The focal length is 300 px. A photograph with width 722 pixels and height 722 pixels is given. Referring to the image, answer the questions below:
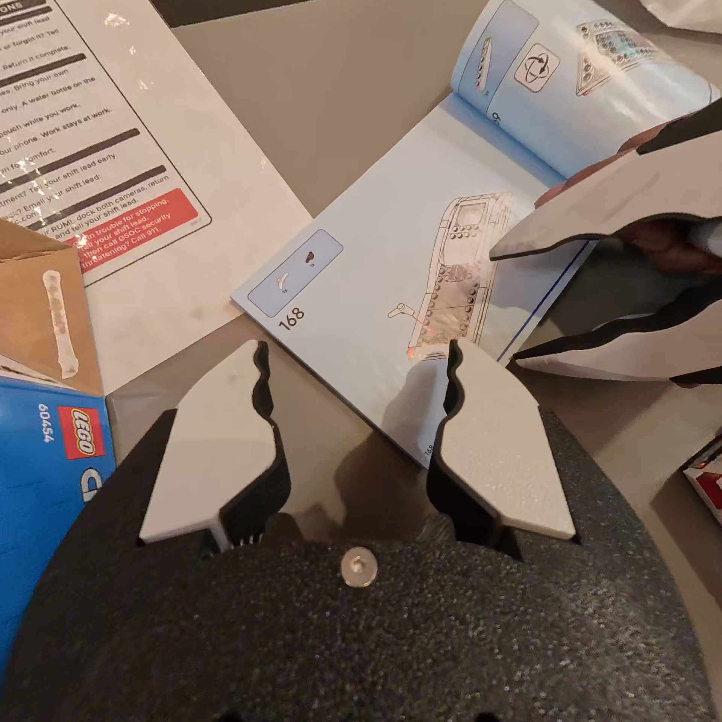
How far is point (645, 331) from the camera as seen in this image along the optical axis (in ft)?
0.393

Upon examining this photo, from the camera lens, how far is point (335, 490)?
140 millimetres

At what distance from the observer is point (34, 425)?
9.8 centimetres

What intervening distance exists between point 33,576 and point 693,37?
0.487 metres

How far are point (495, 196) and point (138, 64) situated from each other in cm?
22.0

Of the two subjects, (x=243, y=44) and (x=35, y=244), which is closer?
(x=35, y=244)

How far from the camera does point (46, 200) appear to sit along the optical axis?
0.500 ft

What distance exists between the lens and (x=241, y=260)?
0.517 feet

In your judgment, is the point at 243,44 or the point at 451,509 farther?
the point at 243,44

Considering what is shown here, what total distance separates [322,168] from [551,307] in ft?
0.501

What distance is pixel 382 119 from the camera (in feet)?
0.608

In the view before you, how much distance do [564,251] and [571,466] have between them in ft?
0.498

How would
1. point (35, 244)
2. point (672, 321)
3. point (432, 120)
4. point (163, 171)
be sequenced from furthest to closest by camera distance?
point (432, 120) > point (163, 171) > point (35, 244) > point (672, 321)

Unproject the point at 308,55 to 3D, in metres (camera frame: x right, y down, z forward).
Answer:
(-0.032, -0.190, 0.189)

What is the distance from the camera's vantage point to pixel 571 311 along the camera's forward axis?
0.563 feet

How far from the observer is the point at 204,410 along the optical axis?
86 mm

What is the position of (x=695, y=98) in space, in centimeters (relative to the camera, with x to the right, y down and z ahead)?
(16.6, -13.0, 15.0)

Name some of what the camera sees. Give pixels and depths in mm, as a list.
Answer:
- open light-blue instruction booklet (371, 254): 163 mm
- grey table (332, 97): 185 mm
- laminated printed sheet (137, 156): 162 mm
